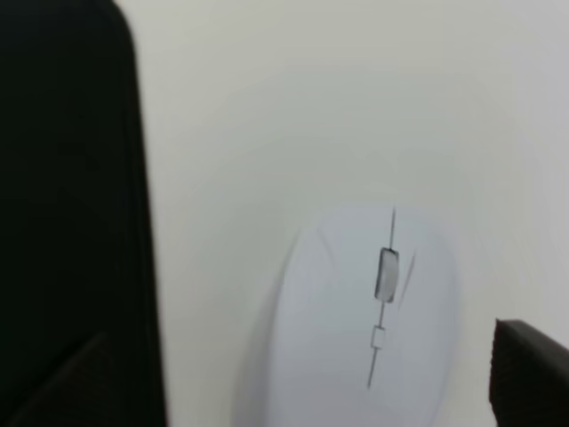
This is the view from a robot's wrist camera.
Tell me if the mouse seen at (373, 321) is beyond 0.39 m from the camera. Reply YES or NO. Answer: NO
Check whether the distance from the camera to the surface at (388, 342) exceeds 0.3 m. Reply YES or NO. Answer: NO
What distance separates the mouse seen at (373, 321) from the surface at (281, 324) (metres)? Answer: about 0.033 m
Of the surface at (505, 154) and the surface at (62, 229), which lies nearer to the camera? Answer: the surface at (62, 229)
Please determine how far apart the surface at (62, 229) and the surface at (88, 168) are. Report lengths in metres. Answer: about 0.019 m
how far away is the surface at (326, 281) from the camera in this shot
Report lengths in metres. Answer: about 0.184 m
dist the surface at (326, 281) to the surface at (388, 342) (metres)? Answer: about 0.033 m
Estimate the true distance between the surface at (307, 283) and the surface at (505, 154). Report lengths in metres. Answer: about 0.084 m
